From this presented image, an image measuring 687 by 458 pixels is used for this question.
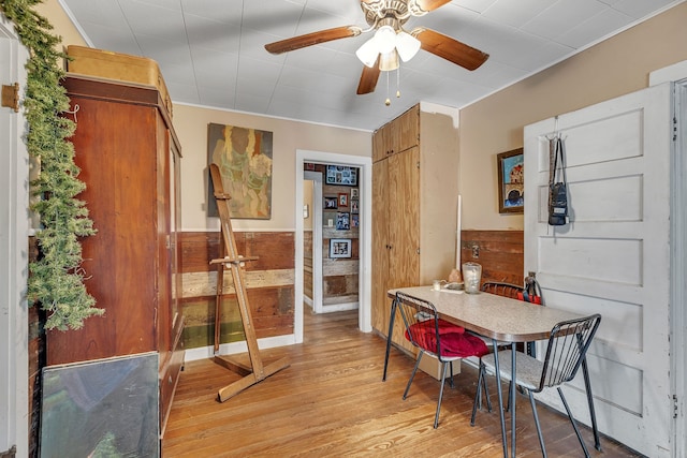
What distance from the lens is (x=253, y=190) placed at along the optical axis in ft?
10.6

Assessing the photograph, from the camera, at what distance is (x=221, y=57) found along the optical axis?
86.1 inches

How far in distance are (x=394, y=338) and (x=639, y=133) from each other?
2546mm

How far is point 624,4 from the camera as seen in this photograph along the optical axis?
165 cm

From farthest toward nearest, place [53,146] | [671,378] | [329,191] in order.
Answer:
[329,191] → [671,378] → [53,146]

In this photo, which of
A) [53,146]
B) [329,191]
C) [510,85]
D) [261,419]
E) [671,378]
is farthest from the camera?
[329,191]

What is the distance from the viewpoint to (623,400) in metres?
1.79

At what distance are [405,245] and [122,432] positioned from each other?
8.18 ft

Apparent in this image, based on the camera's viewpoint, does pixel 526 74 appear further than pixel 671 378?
Yes

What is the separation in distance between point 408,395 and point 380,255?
1.55m

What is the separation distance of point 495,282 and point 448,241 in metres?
0.59

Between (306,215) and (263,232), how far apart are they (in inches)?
77.0

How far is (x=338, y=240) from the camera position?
486cm

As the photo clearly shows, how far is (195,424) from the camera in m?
2.03

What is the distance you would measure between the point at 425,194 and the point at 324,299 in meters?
2.61

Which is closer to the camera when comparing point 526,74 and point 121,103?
point 121,103

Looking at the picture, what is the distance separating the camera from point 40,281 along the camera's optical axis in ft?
4.26

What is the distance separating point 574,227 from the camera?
2041mm

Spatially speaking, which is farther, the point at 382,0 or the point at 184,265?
the point at 184,265

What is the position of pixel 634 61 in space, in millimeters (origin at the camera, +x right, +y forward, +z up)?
(1756, 1828, 1009)

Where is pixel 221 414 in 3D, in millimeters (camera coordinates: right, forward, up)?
(-857, 2135, -1307)

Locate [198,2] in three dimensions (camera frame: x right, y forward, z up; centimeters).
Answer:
(-79, 164, 123)

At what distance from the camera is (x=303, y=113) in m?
3.24
